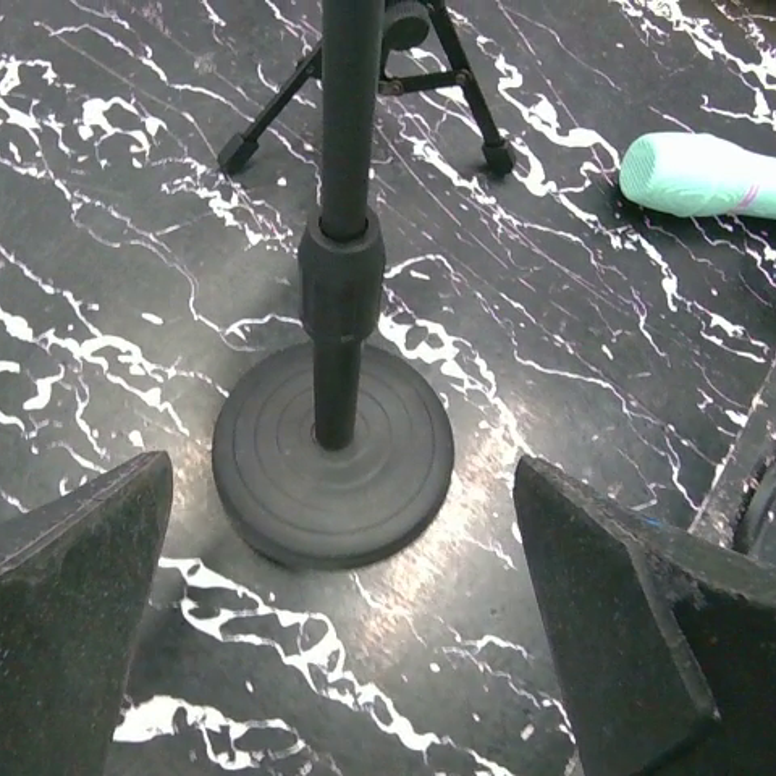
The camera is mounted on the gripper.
For someone behind the camera facing the same way, is the mint-green microphone on their left-hand side?
no
With x increasing rightward, is the step dx from the mint-green microphone to the image centre positive?
no
